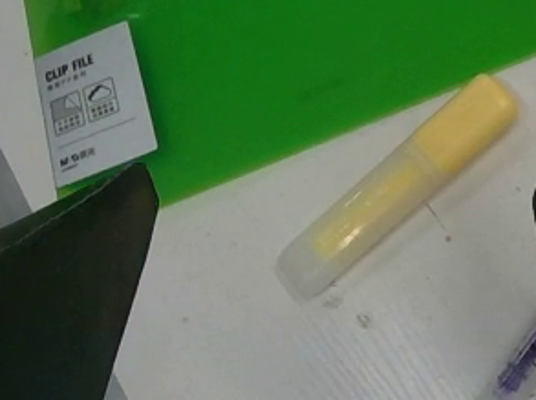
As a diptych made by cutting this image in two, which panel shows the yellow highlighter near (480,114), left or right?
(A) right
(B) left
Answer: A
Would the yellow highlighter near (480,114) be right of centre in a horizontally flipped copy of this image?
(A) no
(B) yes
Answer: A
